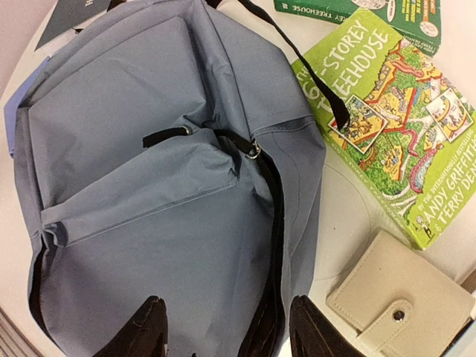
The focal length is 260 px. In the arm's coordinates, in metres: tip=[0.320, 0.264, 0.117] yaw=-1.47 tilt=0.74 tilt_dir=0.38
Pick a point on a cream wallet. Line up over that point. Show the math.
Cream wallet: at (407, 310)
Going straight down, the gripper lands at: (266, 277)
Gap right in the picture ≈ 0.107 m
Gap up in the picture ≈ -0.034 m
Picture right, in the arm's axes = (cos(yaw), sin(yaw)) = (cos(-1.47), sin(-1.47)) = (0.101, -0.995)
Picture up, in the arm's axes = (-sin(yaw), cos(yaw)) = (0.995, 0.101)
Move = gap right * picture right + gap up * picture up = 0.107 * (0.101, -0.995) + (-0.034) * (0.995, 0.101) = (-0.023, -0.110) m
New position = tip + move = (0.320, 0.264) + (-0.023, -0.110) = (0.297, 0.154) m
Length of the move = sqrt((-0.023)^2 + (-0.110)^2) = 0.112 m
Lined up before moving (within 0.02 m)? 0.112 >= 0.02, so no
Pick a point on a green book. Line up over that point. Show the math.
Green book: at (407, 140)
Going straight down, the gripper lands at: (266, 277)
Gap right in the picture ≈ 0.124 m
Gap up in the picture ≈ 0.099 m
Picture right, in the arm's axes = (cos(yaw), sin(yaw)) = (cos(-1.47), sin(-1.47)) = (0.101, -0.995)
Picture up, in the arm's axes = (-sin(yaw), cos(yaw)) = (0.995, 0.101)
Move = gap right * picture right + gap up * picture up = 0.124 * (0.101, -0.995) + 0.099 * (0.995, 0.101) = (0.111, -0.113) m
New position = tip + move = (0.320, 0.264) + (0.111, -0.113) = (0.431, 0.151) m
Length of the move = sqrt(0.111^2 + (-0.113)^2) = 0.158 m
Lined up before moving (within 0.02 m)? 0.158 >= 0.02, so no
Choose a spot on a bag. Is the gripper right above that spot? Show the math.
Bag: at (171, 149)
Going straight down, the gripper lands at: (266, 277)
Gap right in the picture ≈ -0.064 m
Gap up in the picture ≈ 0.095 m
Picture right, in the arm's axes = (cos(yaw), sin(yaw)) = (cos(-1.47), sin(-1.47)) = (0.101, -0.995)
Picture up, in the arm's axes = (-sin(yaw), cos(yaw)) = (0.995, 0.101)
Move = gap right * picture right + gap up * picture up = -0.064 * (0.101, -0.995) + 0.095 * (0.995, 0.101) = (0.088, 0.073) m
New position = tip + move = (0.320, 0.264) + (0.088, 0.073) = (0.408, 0.337) m
Length of the move = sqrt(0.088^2 + 0.073^2) = 0.114 m
Lined up (within 0.02 m)? 0.114 >= 0.02, so no
